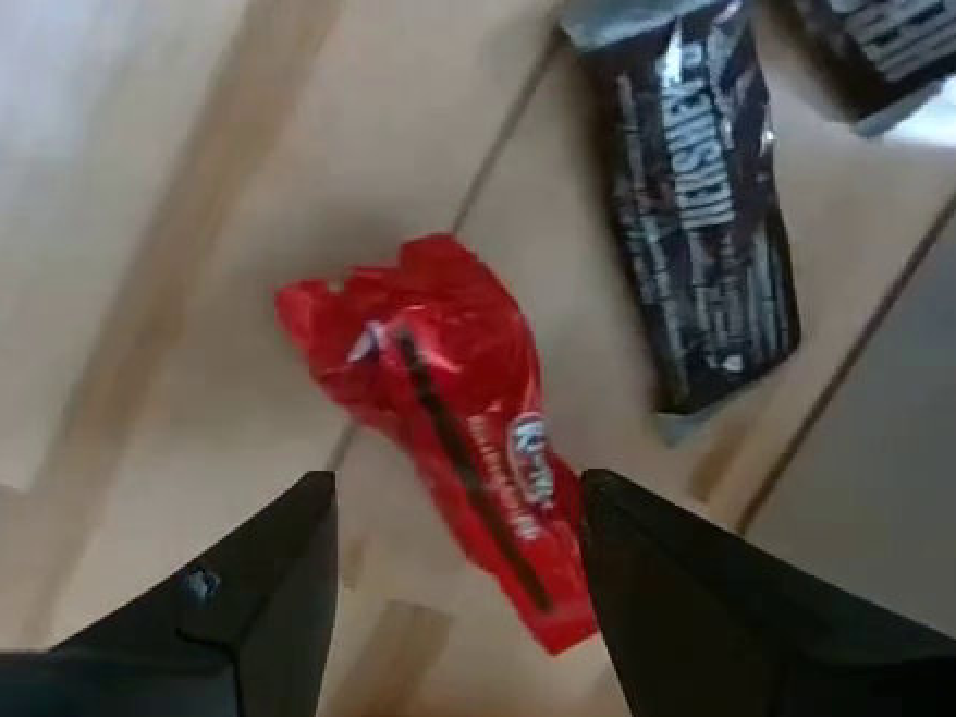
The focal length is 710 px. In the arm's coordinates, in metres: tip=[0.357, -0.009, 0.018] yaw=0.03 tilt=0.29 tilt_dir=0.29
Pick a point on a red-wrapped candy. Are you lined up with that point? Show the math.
Red-wrapped candy: at (447, 426)
Where the gripper would land: (468, 497)
Gap right in the picture ≈ -0.004 m
Gap up in the picture ≈ 0.011 m
Picture right, in the arm's axes = (cos(yaw), sin(yaw)) = (cos(0.03), sin(0.03)) = (1.000, 0.030)
Picture up, in the arm's axes = (-sin(yaw), cos(yaw)) = (-0.030, 1.000)
Move = gap right · picture right + gap up · picture up = -0.004 · (1.000, 0.030) + 0.011 · (-0.030, 1.000) = (-0.004, 0.011) m
New position = tip + move = (0.357, -0.009) + (-0.004, 0.011) = (0.353, 0.002) m
Length of the move = √((-0.004)² + 0.011²) = 0.012 m
Lined up (within 0.02 m)? 0.012 < 0.02, so yes
